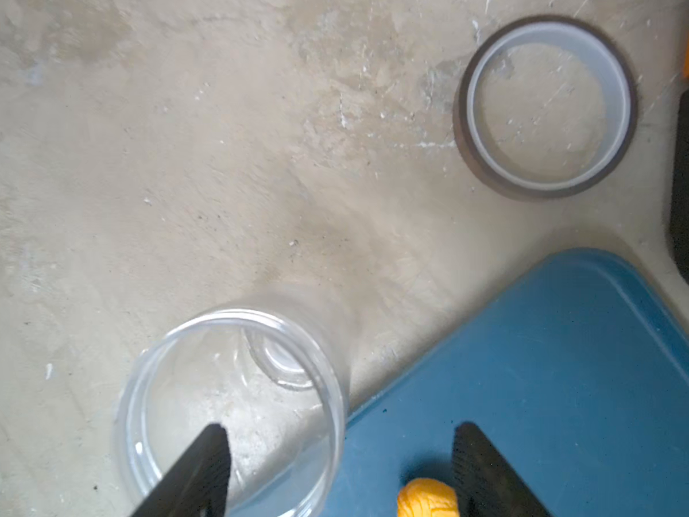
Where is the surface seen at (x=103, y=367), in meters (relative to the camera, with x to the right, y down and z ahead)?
(-0.145, 0.060, 0.235)

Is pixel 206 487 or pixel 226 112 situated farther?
pixel 226 112

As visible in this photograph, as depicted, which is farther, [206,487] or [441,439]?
[441,439]

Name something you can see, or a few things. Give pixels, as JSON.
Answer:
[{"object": "clear jar", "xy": [229, 409]}]

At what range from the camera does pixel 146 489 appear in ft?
0.369

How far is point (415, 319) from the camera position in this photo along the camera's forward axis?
0.731 ft

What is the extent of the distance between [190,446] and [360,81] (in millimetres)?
195

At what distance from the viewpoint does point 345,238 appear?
224 millimetres

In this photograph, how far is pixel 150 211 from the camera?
231 mm

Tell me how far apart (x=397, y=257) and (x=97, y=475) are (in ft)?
0.707

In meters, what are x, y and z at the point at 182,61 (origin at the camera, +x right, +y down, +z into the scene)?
(-0.099, -0.112, 0.227)

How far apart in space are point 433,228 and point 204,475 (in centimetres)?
17.0

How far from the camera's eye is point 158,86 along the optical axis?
8.98 inches

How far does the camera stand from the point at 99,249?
9.19 inches

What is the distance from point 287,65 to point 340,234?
9.9 centimetres

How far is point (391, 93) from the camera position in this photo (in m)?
0.220

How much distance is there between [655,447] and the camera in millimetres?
214
